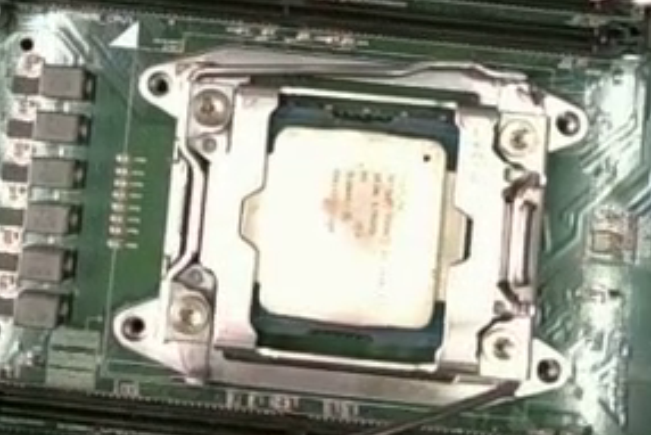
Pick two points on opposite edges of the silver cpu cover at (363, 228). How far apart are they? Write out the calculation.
True span ≈ 8.2 cm
Endpoints: (169, 212), (539, 243)
Span in pixels = √((539 - 169)² + (243 - 212)²) = 371 px
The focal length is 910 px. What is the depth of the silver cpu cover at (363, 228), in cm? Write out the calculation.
Depth = focal length × true span / span in pixels = 910 × 8.2 / 371 = 20.1 cm
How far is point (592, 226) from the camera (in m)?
0.205
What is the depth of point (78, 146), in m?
0.208
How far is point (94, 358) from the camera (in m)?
0.206
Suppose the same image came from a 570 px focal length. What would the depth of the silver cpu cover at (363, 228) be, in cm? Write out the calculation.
Depth = focal length × true span / span in pixels = 570 × 8.2 / 371 = 12.6 cm
